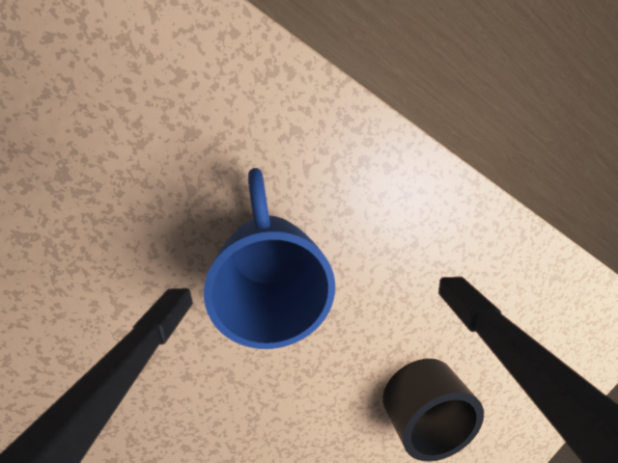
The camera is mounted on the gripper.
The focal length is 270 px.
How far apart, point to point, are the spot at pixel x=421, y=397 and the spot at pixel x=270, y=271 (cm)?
20.3 centimeters
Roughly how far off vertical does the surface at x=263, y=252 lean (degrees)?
90 degrees
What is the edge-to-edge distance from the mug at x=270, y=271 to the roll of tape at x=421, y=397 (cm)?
17.2 centimeters
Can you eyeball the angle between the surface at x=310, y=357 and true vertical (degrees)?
90 degrees
